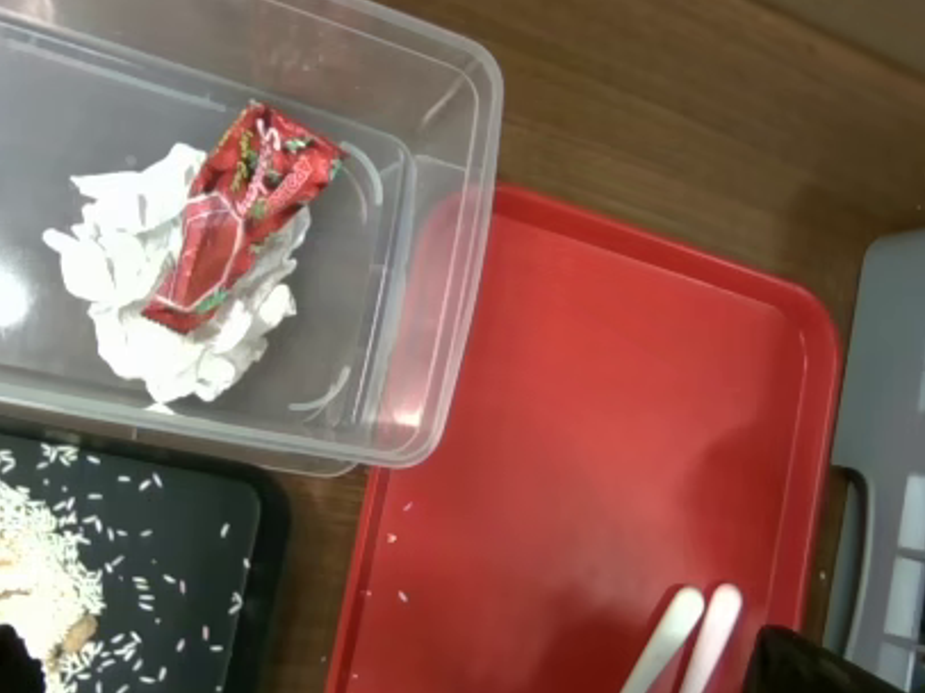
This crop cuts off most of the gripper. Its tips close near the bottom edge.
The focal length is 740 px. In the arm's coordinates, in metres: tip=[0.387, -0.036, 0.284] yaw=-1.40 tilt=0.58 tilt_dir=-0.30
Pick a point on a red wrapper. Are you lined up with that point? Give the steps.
Red wrapper: pixel (267, 172)
Where the gripper would land: (222, 500)
Offset right in the image ≈ 0.015 m
Offset up in the image ≈ 0.163 m
Image right, in the arm's axes = (cos(yaw), sin(yaw)) = (cos(-1.40), sin(-1.40)) = (0.170, -0.985)
Image up, in the arm's axes = (-sin(yaw), cos(yaw)) = (0.985, 0.170)
Move = offset right * image right + offset up * image up = 0.015 * (0.170, -0.985) + 0.163 * (0.985, 0.170) = (0.163, 0.013) m
New position = tip + move = (0.387, -0.036) + (0.163, 0.013) = (0.550, -0.023) m
Length of the move = sqrt(0.163^2 + 0.013^2) = 0.164 m
Lined up (within 0.02 m)? 0.164 >= 0.02, so no
